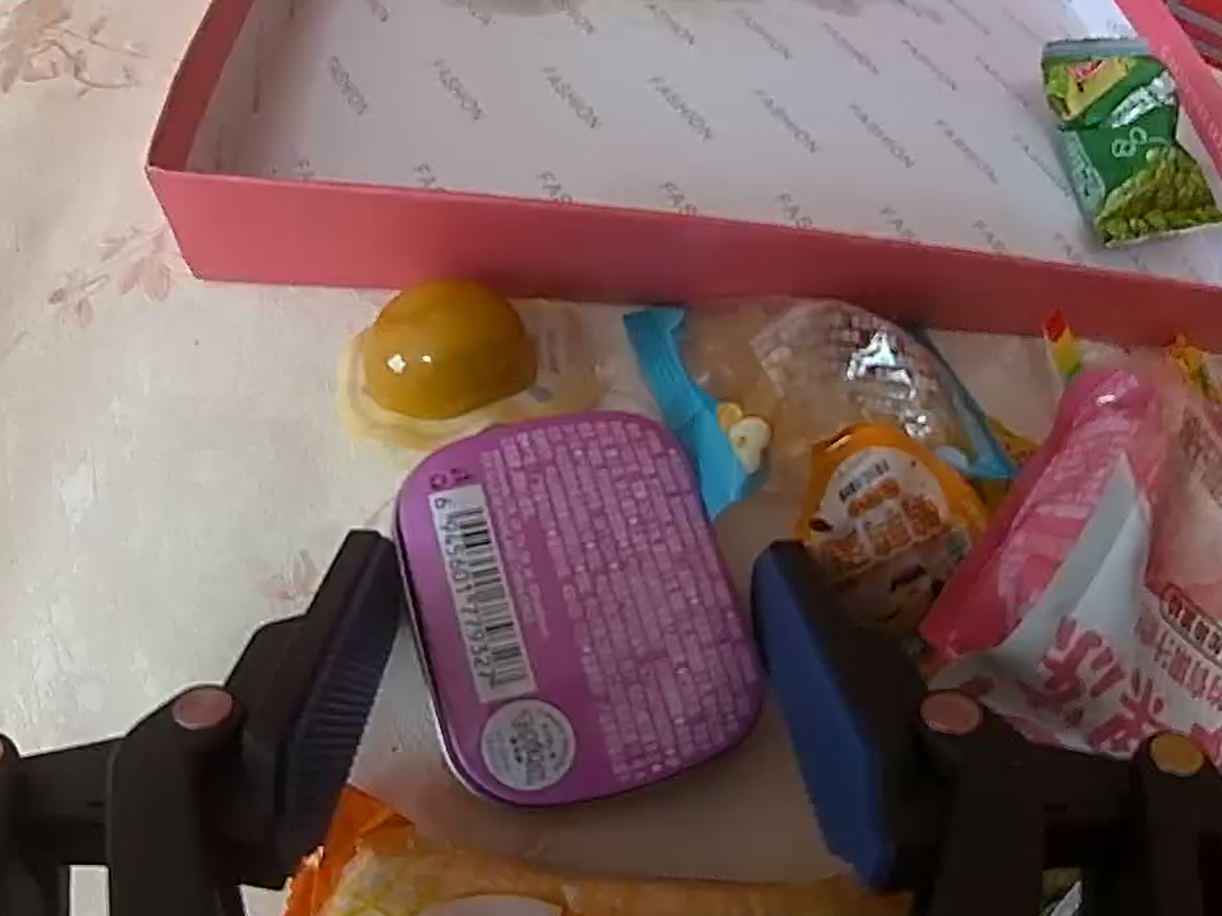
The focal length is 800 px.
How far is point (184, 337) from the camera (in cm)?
15.6
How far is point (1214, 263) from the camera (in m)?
0.185
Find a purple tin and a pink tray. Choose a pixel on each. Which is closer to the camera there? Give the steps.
Purple tin: pixel (576, 620), depth ≈ 11.3 cm
Pink tray: pixel (423, 80), depth ≈ 19.1 cm
Depths: 11.3 < 19.1
Closer: purple tin
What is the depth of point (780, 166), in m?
0.190
